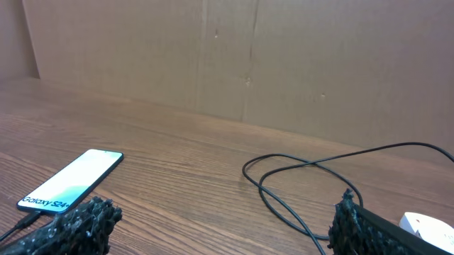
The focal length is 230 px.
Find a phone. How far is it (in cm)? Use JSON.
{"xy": [57, 195], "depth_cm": 33.5}
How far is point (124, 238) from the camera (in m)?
0.290
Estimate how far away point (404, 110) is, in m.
0.522
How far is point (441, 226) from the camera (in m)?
0.316
